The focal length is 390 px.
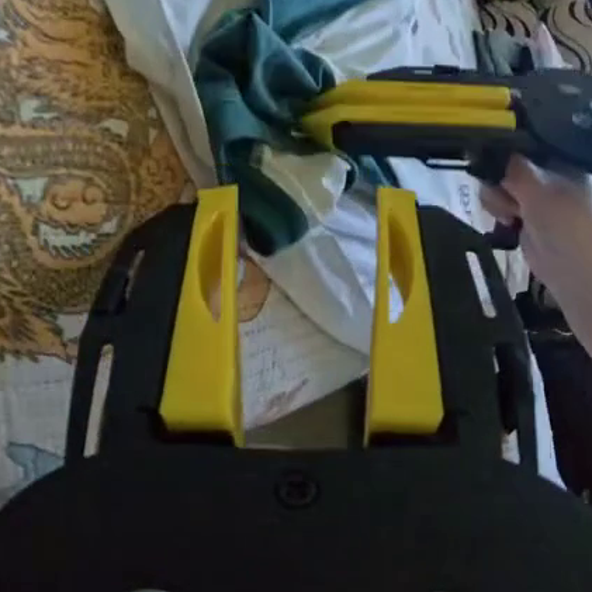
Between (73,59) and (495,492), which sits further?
(73,59)

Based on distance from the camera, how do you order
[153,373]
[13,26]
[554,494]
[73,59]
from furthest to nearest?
1. [73,59]
2. [13,26]
3. [153,373]
4. [554,494]

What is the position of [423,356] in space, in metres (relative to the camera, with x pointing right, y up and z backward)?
(0.025, -0.013, -0.077)

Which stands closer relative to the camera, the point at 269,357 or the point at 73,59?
the point at 73,59

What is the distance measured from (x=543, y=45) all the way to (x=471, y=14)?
0.989ft

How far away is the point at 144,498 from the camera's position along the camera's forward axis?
0.182 feet

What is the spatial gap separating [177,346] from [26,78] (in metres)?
0.166

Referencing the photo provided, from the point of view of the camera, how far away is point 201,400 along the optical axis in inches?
2.86

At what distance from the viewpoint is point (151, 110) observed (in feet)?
0.673

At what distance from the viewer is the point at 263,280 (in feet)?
0.902

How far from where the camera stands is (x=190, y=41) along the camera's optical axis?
21.0cm

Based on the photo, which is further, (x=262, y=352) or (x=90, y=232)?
(x=262, y=352)

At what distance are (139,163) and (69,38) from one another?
80 millimetres

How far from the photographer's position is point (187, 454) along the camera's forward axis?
0.198 feet

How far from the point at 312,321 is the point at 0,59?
0.267 m

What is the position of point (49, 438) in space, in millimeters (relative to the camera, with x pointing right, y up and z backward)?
(-124, -81, -182)

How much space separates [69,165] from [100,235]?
0.128ft

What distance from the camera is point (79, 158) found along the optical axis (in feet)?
0.574

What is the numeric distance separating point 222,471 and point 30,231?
159 millimetres

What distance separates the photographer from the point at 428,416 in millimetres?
69

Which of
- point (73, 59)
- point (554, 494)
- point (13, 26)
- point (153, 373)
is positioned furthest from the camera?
point (73, 59)

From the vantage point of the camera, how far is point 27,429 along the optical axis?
6.78 inches

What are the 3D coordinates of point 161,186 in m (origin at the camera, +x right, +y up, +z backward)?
(-0.079, 0.060, -0.215)
